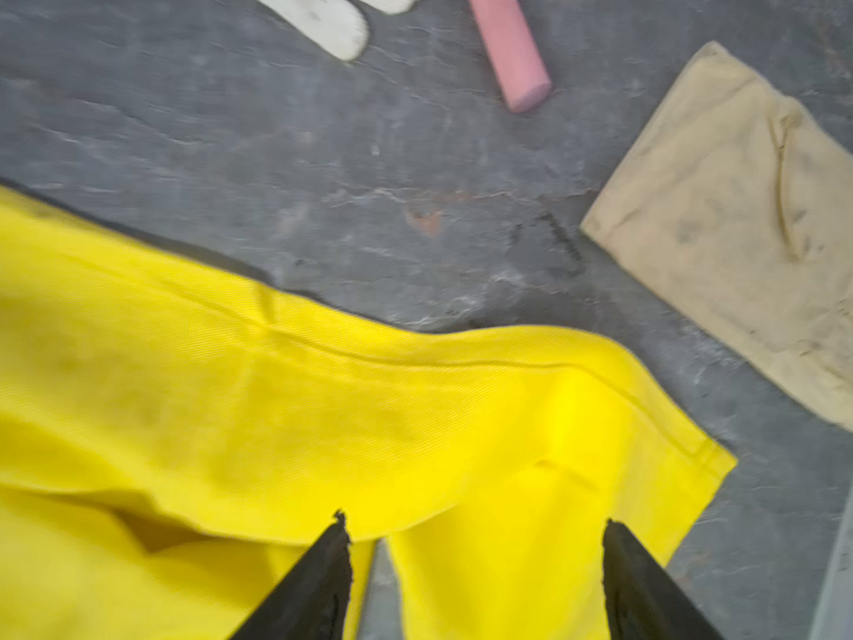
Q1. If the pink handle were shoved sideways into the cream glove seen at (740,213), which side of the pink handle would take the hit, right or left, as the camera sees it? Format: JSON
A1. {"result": "right"}

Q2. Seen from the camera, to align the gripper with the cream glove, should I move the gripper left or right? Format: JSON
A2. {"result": "right"}

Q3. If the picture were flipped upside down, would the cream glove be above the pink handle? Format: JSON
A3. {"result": "yes"}

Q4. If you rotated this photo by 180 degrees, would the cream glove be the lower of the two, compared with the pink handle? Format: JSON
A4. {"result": "no"}

